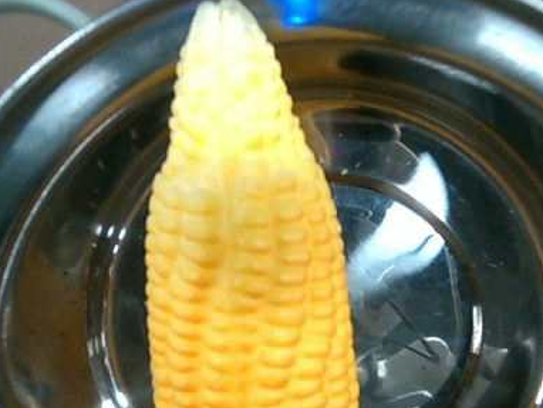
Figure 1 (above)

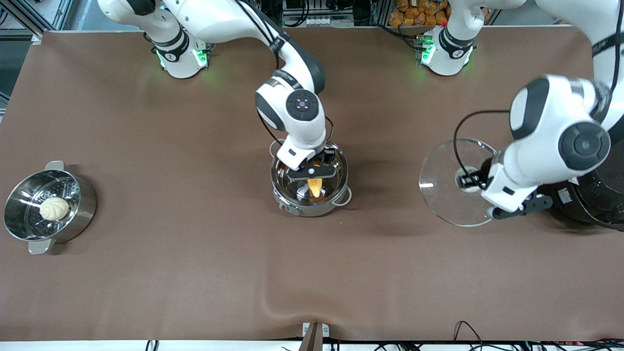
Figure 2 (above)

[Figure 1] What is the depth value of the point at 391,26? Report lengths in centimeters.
about 15.3 centimetres

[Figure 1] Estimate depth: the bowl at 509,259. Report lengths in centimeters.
about 21.3 centimetres

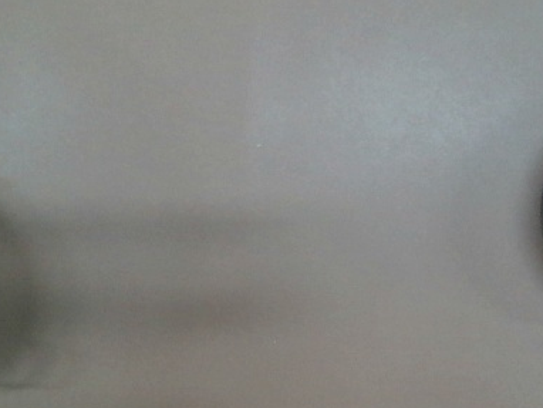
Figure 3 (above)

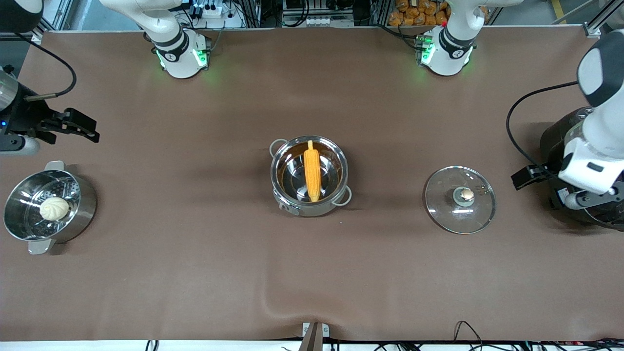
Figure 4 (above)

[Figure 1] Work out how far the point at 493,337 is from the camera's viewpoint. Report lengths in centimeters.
about 22.1 centimetres

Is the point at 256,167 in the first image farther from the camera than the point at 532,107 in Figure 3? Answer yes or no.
no

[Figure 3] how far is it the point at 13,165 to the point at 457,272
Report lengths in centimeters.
about 48.9 centimetres

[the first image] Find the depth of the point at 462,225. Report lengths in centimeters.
about 22.1 centimetres

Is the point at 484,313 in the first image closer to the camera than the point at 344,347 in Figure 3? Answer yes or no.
yes

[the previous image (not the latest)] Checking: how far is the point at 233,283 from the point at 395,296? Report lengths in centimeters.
about 17.7 centimetres

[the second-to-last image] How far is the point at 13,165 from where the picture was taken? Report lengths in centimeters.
about 60.7 centimetres

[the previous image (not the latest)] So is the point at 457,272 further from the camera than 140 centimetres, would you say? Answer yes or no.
no

